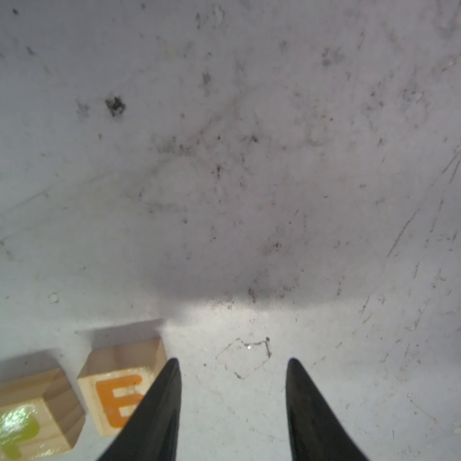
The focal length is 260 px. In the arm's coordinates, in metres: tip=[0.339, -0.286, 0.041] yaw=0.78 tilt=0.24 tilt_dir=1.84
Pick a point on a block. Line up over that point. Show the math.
Block: at (26, 417)
Where the gripper would land: (231, 334)
Offset right in the picture ≈ -0.082 m
Offset up in the picture ≈ -0.019 m
Picture right, in the arm's axes = (cos(yaw), sin(yaw)) = (cos(0.78), sin(0.78)) = (0.711, 0.703)
Picture up, in the arm's axes = (-sin(yaw), cos(yaw)) = (-0.703, 0.711)
Move = offset right × picture right + offset up × picture up = -0.082 × (0.711, 0.703) + (-0.019) × (-0.703, 0.711) = (-0.045, -0.071) m
New position = tip + move = (0.339, -0.286) + (-0.045, -0.071) = (0.294, -0.357) m
Length of the move = √((-0.045)² + (-0.071)²) = 0.084 m
Lined up before the move (within 0.02 m)? 0.084 ≥ 0.02, so no
